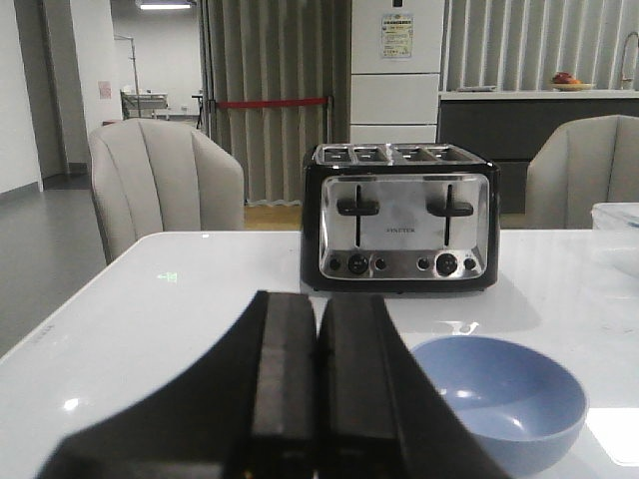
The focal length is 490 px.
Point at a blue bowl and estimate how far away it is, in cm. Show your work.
Location: (520, 403)
Edge pixels: (465, 336), (563, 454)
Size in pixels = √((563 - 465)² + (454 - 336)²) = 153 px
True size ≈ 12.7 cm
Distance from the camera = focal length × true size / size in pixels = 490 × 12.7 / 153 = 40.7 cm
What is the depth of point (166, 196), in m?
1.562
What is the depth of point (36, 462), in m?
0.369
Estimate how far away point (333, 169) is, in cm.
61.9
